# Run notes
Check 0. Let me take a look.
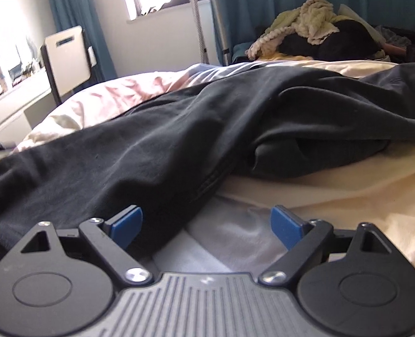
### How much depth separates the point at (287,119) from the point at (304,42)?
760mm

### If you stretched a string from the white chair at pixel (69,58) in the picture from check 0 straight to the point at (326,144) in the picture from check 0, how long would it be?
1313mm

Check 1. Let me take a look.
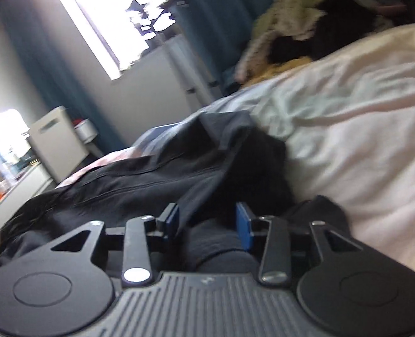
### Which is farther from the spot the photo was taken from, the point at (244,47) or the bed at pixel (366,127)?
the point at (244,47)

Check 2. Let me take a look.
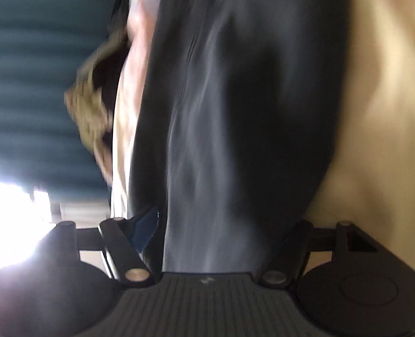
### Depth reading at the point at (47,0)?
900mm

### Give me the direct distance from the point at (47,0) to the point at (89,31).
397mm

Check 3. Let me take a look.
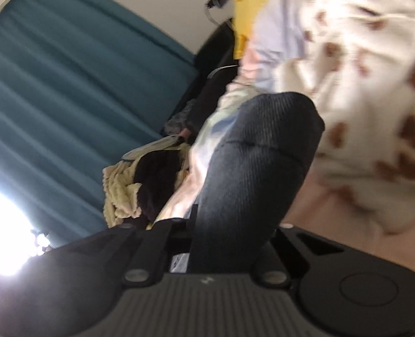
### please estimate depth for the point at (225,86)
897mm

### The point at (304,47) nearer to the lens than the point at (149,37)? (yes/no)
yes

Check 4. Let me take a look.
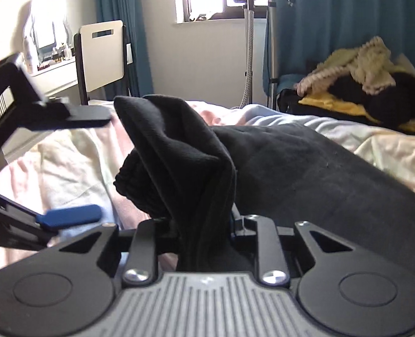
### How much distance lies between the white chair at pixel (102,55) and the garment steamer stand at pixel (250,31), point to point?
762mm

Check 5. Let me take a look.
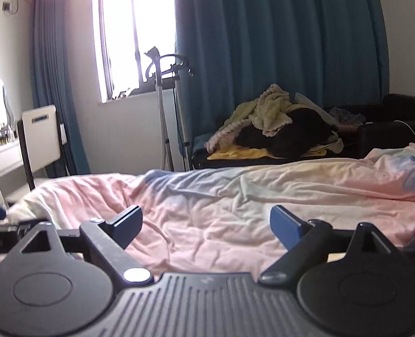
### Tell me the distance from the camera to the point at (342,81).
1416mm

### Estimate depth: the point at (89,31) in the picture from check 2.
1125mm

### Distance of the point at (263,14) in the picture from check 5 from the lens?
1294mm

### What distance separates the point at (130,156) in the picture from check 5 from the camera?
1838mm

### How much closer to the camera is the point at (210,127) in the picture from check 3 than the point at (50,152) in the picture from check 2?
836mm

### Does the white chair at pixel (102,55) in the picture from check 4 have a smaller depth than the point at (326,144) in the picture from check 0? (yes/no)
no

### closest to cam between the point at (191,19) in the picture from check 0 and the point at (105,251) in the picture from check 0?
the point at (105,251) in the picture from check 0

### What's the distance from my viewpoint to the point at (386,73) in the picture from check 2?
74mm

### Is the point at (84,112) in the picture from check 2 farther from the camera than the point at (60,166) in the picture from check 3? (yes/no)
no

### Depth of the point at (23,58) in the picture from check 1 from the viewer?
1364mm

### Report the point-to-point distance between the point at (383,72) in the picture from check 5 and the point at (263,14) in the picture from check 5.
1077mm

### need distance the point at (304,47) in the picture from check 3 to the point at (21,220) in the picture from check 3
1699mm

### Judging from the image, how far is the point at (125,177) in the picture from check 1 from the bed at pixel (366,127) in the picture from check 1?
326mm

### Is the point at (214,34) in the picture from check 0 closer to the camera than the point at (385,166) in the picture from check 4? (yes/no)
no

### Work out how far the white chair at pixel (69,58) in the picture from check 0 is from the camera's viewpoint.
1006mm

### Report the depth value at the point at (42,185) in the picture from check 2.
1224mm

